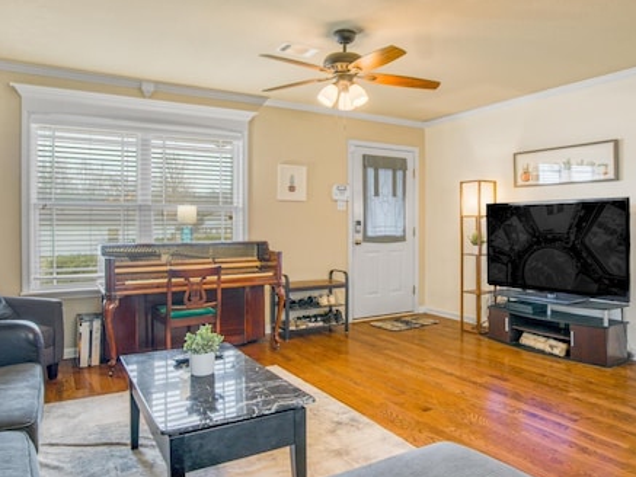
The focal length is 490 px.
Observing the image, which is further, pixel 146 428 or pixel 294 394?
pixel 146 428

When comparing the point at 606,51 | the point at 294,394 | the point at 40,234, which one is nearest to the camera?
the point at 294,394

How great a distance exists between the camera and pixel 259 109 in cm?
510

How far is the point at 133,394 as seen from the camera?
8.12 ft

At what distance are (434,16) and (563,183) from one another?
240 cm

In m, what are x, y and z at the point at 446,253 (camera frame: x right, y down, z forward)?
(1.57, 0.19, 5.95)

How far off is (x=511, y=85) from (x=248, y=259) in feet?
9.72

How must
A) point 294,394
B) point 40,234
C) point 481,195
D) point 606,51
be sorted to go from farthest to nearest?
point 481,195 → point 40,234 → point 606,51 → point 294,394

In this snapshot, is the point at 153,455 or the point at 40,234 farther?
the point at 40,234

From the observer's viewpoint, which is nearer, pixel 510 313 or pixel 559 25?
pixel 559 25

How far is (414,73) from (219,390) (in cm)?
317

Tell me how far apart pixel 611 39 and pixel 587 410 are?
253 centimetres

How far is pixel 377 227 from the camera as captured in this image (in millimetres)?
5935

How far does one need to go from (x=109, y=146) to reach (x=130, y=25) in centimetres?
147

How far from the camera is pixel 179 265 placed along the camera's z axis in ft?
13.9

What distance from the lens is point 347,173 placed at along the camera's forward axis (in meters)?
5.67

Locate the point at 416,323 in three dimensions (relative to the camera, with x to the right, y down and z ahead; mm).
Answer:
(1137, 974, 5607)

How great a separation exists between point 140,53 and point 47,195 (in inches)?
58.2

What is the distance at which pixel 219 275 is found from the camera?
13.8ft

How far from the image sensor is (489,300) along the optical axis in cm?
534

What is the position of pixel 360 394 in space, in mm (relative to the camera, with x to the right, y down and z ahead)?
(292, 1071, 3372)

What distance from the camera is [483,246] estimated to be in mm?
5461

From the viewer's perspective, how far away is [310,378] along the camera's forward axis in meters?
3.73
